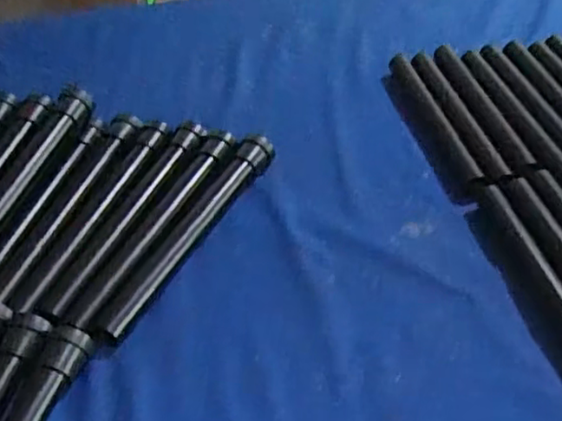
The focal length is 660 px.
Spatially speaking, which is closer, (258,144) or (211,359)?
(211,359)

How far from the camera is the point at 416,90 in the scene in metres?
0.699

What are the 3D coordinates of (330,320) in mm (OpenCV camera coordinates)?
(39, 87, 526)

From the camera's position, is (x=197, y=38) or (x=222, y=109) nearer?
(x=222, y=109)

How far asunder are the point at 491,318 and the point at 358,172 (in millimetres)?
195

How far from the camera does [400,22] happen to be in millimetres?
813

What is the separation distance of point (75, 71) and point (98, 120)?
120 millimetres

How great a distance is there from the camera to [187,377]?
49.8 cm

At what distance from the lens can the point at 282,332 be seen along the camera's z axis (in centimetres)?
52.4

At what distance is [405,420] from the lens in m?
0.458

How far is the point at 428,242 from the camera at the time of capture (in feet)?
1.866

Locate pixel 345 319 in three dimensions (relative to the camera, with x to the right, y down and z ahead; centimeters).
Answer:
(5.1, 8.6, 52.5)

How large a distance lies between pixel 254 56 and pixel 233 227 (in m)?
0.291

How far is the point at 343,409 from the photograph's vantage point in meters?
0.472

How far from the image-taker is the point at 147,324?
1.724 ft

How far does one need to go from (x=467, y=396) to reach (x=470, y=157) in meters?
0.244

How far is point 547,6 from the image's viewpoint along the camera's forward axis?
83.6 cm

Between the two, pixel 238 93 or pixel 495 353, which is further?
pixel 238 93

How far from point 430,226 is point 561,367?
0.531ft

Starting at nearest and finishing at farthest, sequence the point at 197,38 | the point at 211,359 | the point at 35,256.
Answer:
1. the point at 211,359
2. the point at 35,256
3. the point at 197,38

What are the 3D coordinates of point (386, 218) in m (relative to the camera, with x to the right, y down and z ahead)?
(0.095, 0.007, 0.593)

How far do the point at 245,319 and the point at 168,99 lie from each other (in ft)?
1.020

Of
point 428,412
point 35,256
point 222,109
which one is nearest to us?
point 428,412
